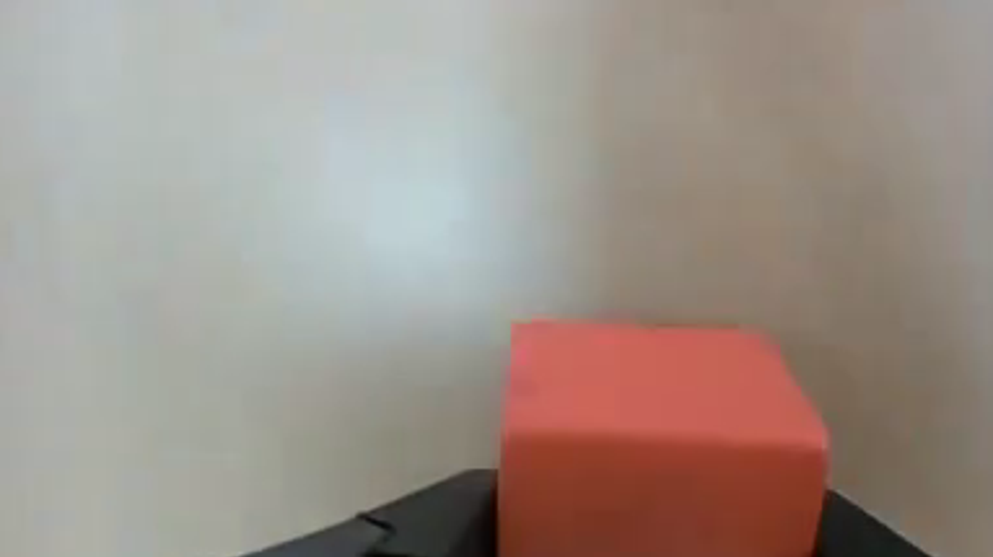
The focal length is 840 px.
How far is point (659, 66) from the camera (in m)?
0.122
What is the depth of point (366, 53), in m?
0.126
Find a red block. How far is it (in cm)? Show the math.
Location: (662, 485)
Opposite edges: (498, 497), (817, 511)
Span in pixels = √((817 − 498)² + (511 − 497)²) = 319 px
Actual span ≈ 3.1 cm
Depth = focal length × actual span ÷ span in pixels = 840 × 3.1 ÷ 319 = 8.2 cm
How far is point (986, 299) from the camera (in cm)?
12.2
